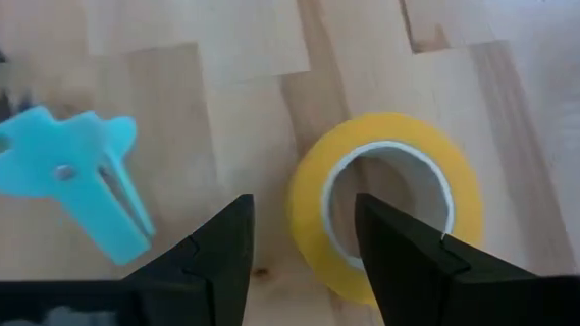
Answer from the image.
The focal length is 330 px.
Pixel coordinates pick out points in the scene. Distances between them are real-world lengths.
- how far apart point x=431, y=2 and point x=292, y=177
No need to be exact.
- Around 10 cm, point to point.
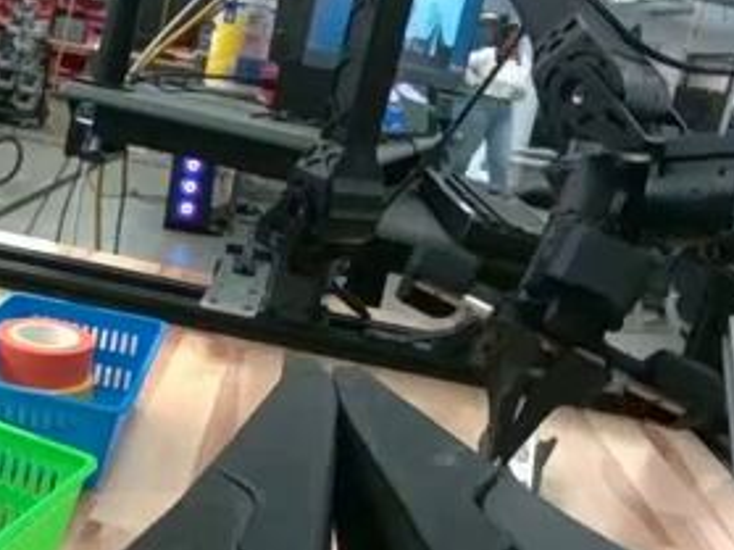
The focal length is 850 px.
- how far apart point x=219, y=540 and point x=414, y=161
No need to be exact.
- Around 124 cm, point to point.
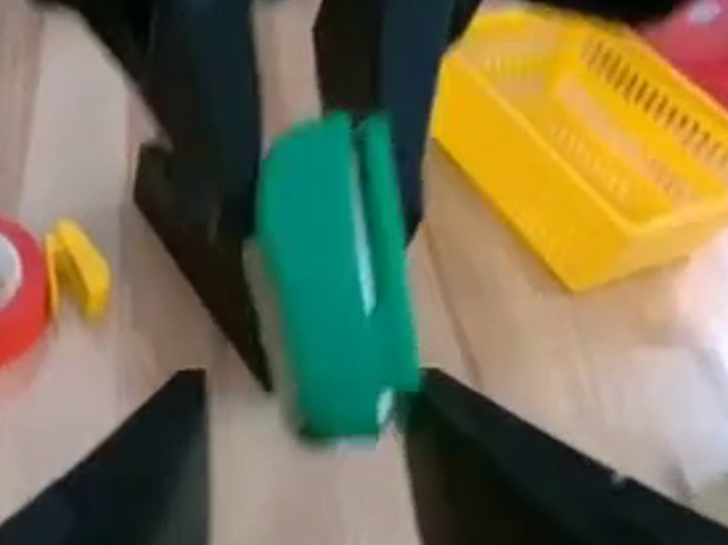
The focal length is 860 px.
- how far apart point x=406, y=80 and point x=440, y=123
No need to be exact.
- Around 34 cm, point to point.
